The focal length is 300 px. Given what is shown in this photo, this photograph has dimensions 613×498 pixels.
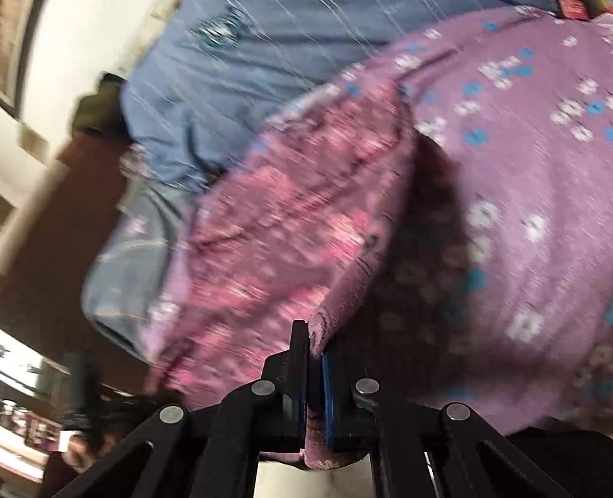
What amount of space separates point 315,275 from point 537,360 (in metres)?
0.218

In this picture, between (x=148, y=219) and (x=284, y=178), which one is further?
(x=148, y=219)

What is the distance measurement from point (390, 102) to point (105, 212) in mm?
933

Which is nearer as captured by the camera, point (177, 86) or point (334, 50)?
point (334, 50)

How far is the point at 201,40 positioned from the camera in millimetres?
535

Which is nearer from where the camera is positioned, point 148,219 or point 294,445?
point 294,445

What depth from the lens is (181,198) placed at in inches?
30.36

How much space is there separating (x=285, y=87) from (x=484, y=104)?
42.2 cm

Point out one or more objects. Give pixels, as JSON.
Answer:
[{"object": "lilac cloth", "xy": [568, 220]}]

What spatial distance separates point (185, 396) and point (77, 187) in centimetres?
84.9

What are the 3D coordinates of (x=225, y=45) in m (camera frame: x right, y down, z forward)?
(-0.182, -0.453, 0.529)

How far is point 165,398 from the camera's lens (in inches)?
12.31

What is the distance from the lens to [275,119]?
59.4 centimetres

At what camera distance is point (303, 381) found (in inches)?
3.29

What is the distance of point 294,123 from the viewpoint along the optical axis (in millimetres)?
557

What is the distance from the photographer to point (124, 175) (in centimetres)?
91.3

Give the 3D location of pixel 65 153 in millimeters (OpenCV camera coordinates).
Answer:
(-842, -335, 738)

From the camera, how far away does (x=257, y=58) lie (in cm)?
52.9
